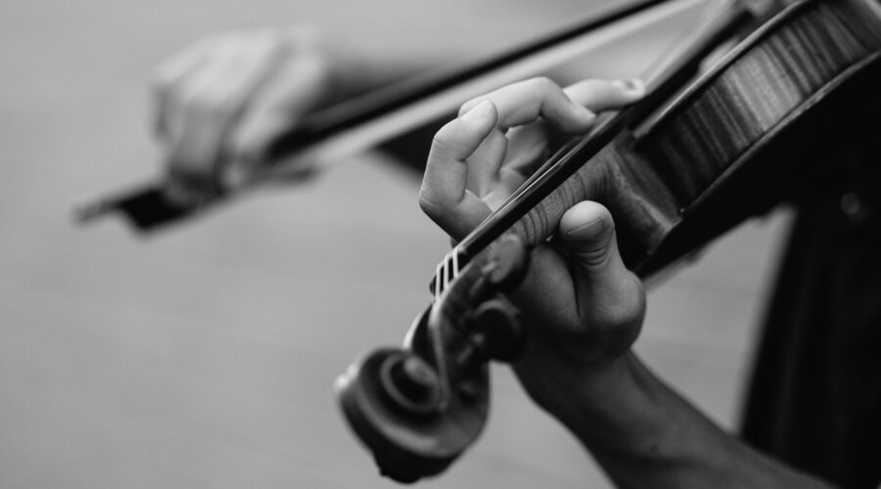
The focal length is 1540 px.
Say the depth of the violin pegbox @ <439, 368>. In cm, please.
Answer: 49.8 centimeters.
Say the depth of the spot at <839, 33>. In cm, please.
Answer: 61.2 centimeters.
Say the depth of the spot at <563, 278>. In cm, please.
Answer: 56.9 centimeters.
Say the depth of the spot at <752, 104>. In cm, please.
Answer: 59.0 centimeters.
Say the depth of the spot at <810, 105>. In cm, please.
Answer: 59.9 centimeters.
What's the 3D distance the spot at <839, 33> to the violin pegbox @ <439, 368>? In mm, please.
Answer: 232 millimeters.
